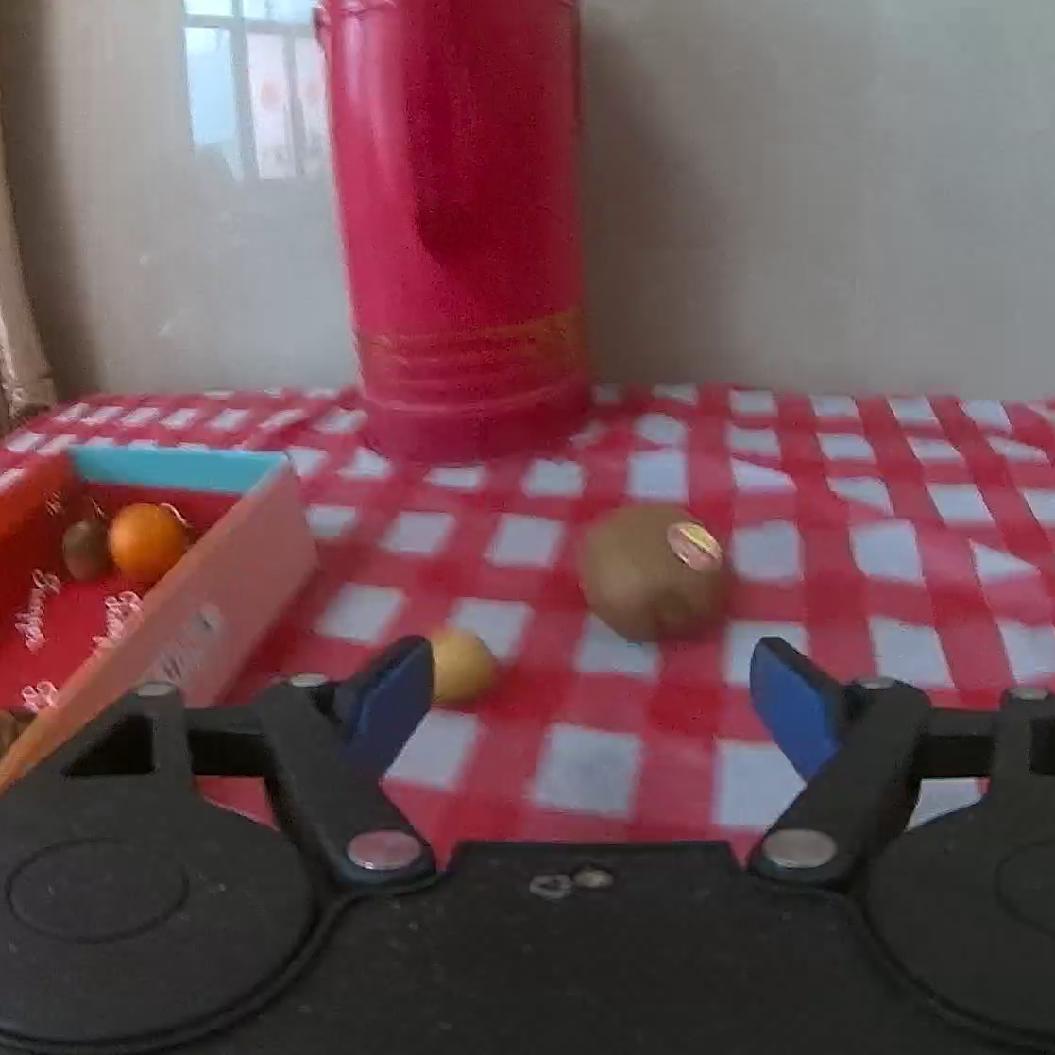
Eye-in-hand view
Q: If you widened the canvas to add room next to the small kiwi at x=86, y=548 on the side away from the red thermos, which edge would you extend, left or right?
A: Left
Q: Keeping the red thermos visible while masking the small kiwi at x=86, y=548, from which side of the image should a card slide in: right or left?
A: Left
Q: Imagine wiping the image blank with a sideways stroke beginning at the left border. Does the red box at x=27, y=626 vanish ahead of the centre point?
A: Yes
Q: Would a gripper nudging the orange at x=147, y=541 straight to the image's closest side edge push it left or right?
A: Left
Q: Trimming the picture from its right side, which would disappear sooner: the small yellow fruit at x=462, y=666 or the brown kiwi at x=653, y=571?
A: The brown kiwi
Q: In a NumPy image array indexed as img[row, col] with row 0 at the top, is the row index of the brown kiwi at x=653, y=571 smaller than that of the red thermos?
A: No
